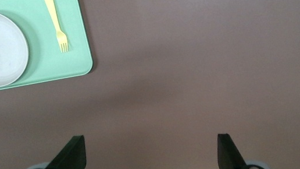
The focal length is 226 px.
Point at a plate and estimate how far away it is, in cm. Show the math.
Position in the image: (4, 47)
Edge pixels: (4, 16), (4, 85)
Size in the image = 85 - 16 = 69 px
True size ≈ 18.7 cm
Distance = focal length * true size / size in the image = 226 * 18.7 / 69 = 61.2 cm
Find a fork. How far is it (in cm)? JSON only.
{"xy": [56, 21], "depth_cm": 57.6}
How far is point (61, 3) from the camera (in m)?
0.57
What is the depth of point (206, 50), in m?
0.58
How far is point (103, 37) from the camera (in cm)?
58.6
